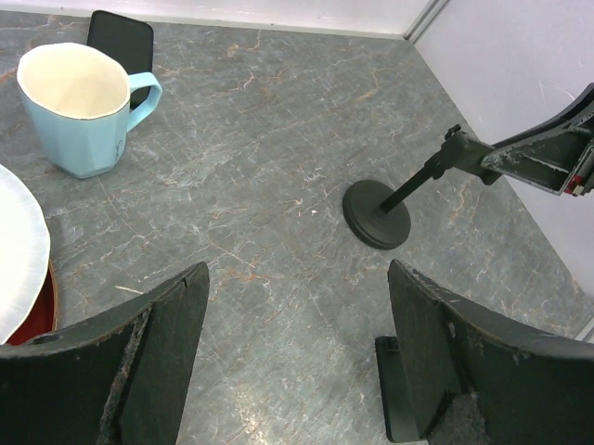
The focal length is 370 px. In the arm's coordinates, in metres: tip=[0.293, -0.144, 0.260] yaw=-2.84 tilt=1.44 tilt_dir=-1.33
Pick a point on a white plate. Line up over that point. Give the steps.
White plate: at (23, 229)
Where the gripper would land: (195, 368)
Offset right in the image ≈ -0.156 m
Offset up in the image ≈ 0.082 m
Image right, in the arm's axes = (cos(yaw), sin(yaw)) = (cos(-2.84), sin(-2.84)) = (-0.955, -0.297)
Image up, in the arm's axes = (-sin(yaw), cos(yaw)) = (0.297, -0.955)
Move = offset right · image right + offset up · image up = -0.156 · (-0.955, -0.297) + 0.082 · (0.297, -0.955) = (0.173, -0.032) m
Target = tip + move = (0.293, -0.144) + (0.173, -0.032) = (0.466, -0.176) m
Length of the move = √(0.173² + (-0.032)²) = 0.176 m
Lined up already (within 0.02 m)? 0.176 ≥ 0.02, so no
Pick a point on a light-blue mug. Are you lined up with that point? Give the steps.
Light-blue mug: at (75, 88)
Where the gripper would land: (195, 368)
Offset right in the image ≈ -0.158 m
Offset up in the image ≈ 0.223 m
Image right, in the arm's axes = (cos(yaw), sin(yaw)) = (cos(-2.84), sin(-2.84)) = (-0.955, -0.297)
Image up, in the arm's axes = (-sin(yaw), cos(yaw)) = (0.297, -0.955)
Move = offset right · image right + offset up · image up = -0.158 · (-0.955, -0.297) + 0.223 · (0.297, -0.955) = (0.217, -0.166) m
Target = tip + move = (0.293, -0.144) + (0.217, -0.166) = (0.510, -0.310) m
Length of the move = √(0.217² + (-0.166)²) = 0.273 m
Lined up (within 0.02 m)? 0.273 ≥ 0.02, so no
